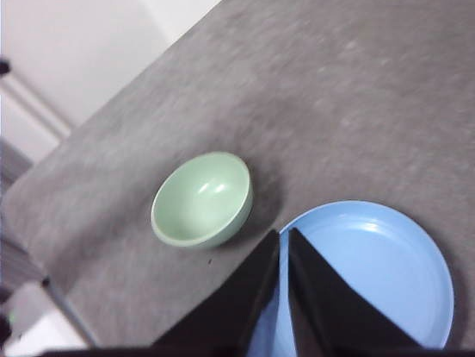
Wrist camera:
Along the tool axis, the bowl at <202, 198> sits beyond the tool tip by 37.5 centimetres.
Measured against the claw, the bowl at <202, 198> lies left.
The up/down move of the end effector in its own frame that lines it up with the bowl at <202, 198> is 18.8 centimetres down.
